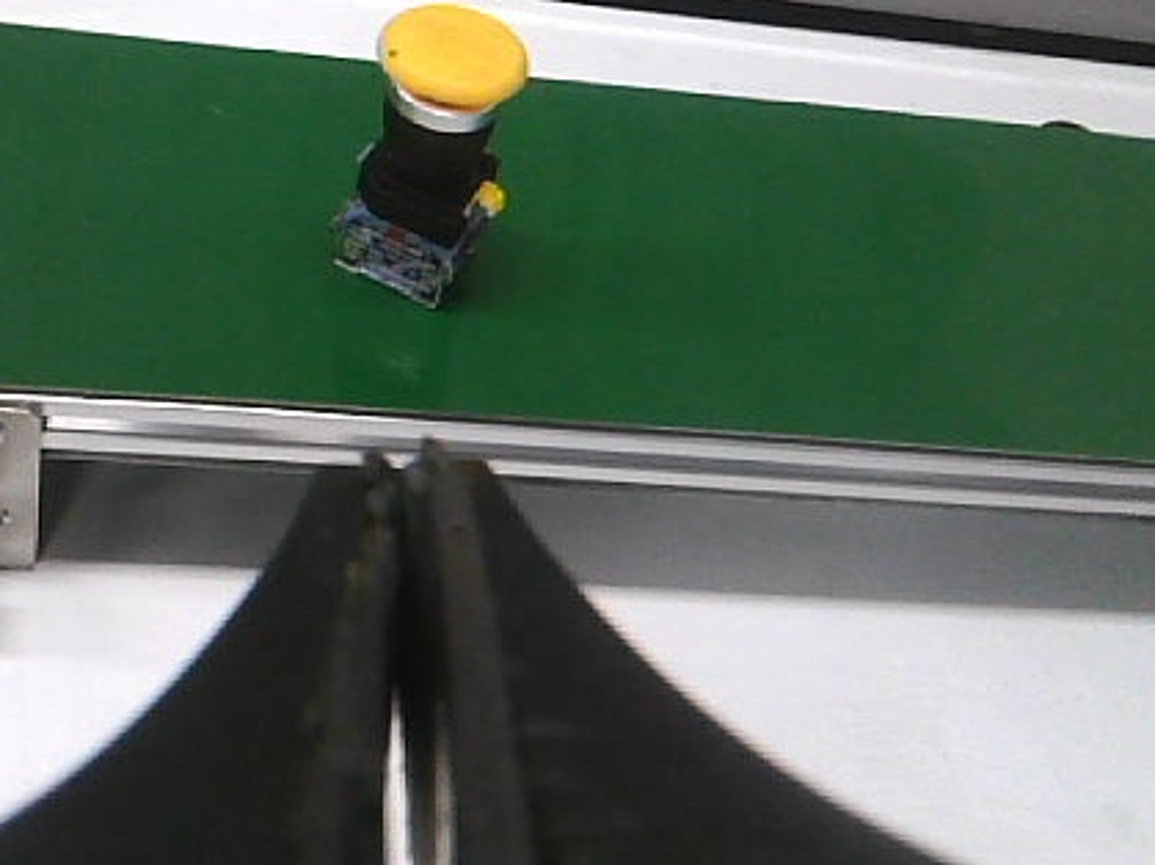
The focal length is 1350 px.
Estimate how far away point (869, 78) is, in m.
0.616
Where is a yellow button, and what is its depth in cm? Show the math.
Pixel: (450, 53)
Endpoints: (383, 42), (526, 70)
Size in the image = √((526 - 383)² + (70 - 42)²) = 146 px
Actual size ≈ 3.5 cm
Distance from the camera = focal length × actual size / size in the image = 1350 × 3.5 / 146 = 32.4 cm
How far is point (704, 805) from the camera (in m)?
0.067
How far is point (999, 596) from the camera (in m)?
0.417
